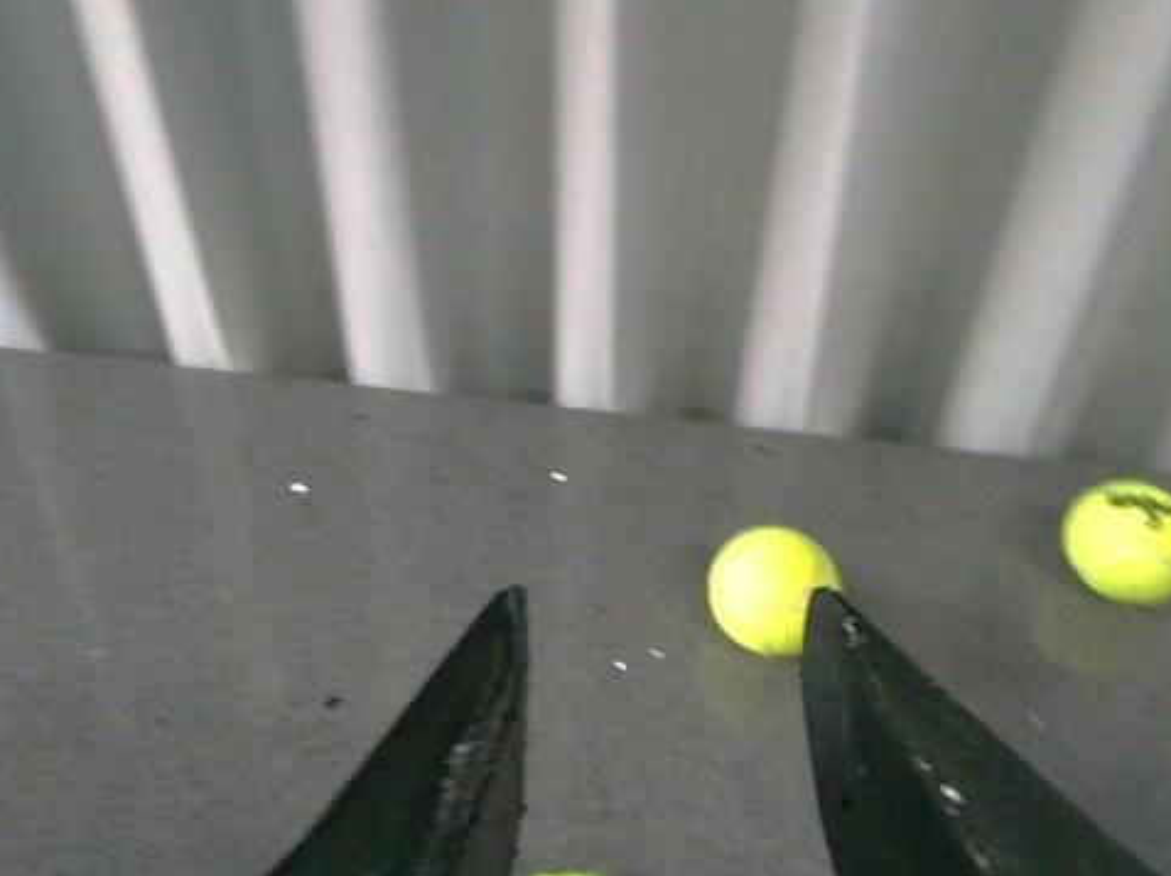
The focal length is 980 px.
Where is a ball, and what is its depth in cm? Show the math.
Location: (1137, 548)
Edges: (1134, 482), (1134, 602)
Span in the image = 602 - 482 = 120 px
Actual span ~ 6.8 cm
Distance = focal length * actual span / span in the image = 980 * 6.8 / 120 = 55.5 cm
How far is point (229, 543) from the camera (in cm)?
59.5
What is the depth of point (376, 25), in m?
0.579
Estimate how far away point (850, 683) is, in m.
0.084
